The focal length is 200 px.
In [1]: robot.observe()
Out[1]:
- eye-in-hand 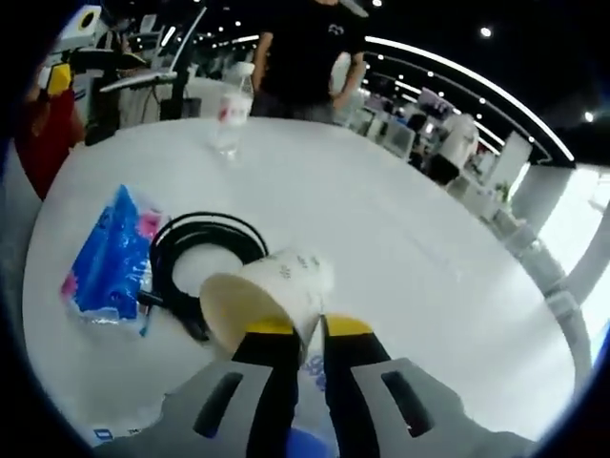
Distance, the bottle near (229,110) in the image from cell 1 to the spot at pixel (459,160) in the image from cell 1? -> approx. 248.6 cm
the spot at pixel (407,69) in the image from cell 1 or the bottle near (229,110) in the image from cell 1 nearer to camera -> the bottle near (229,110) in the image from cell 1
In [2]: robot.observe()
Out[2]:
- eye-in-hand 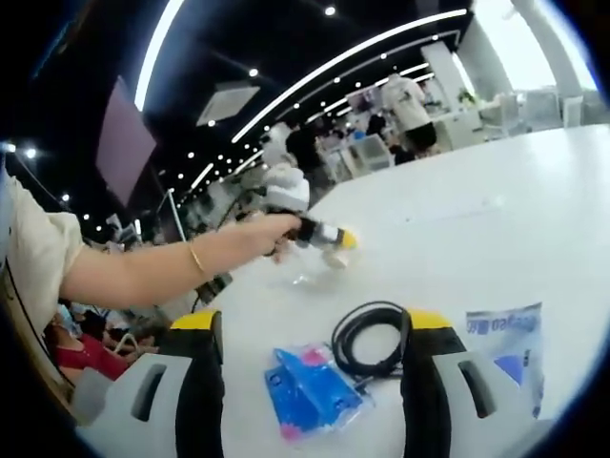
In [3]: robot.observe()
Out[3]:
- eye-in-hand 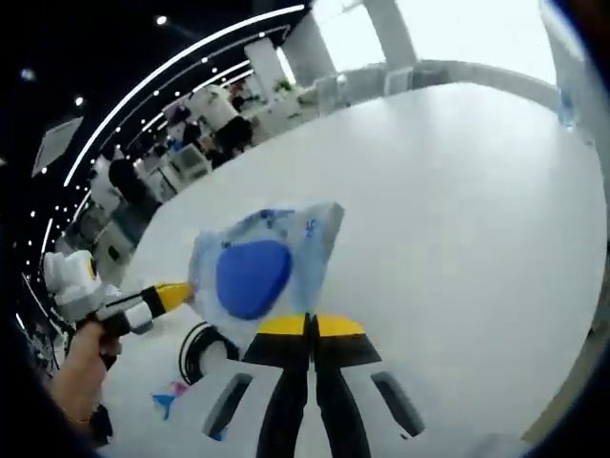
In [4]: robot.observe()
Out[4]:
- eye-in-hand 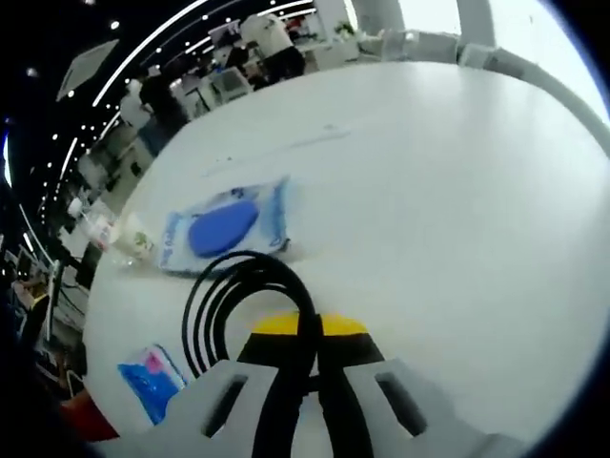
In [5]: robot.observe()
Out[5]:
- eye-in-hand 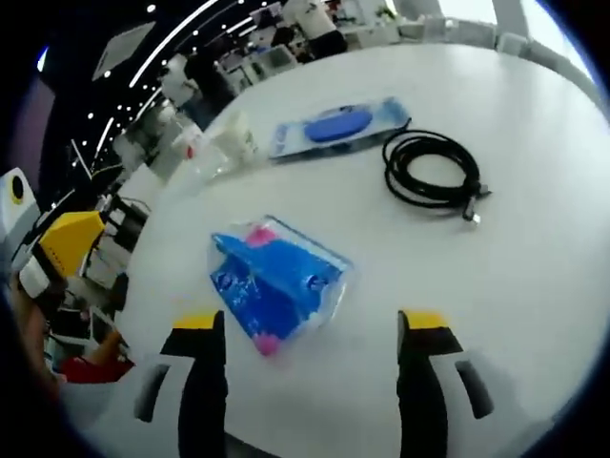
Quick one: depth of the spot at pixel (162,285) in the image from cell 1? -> approx. 11.9 cm
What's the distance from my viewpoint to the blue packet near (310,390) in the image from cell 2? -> approx. 16.1 cm
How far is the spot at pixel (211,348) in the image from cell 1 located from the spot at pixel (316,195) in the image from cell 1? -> approx. 26.2 cm
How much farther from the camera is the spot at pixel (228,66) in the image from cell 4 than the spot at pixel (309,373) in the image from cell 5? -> 154.7 cm
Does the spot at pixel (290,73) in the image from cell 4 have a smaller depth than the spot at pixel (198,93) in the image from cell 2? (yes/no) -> yes
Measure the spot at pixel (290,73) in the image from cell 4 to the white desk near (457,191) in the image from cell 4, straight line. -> approx. 248.2 cm
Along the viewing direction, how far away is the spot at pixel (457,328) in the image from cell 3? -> approx. 14.7 cm
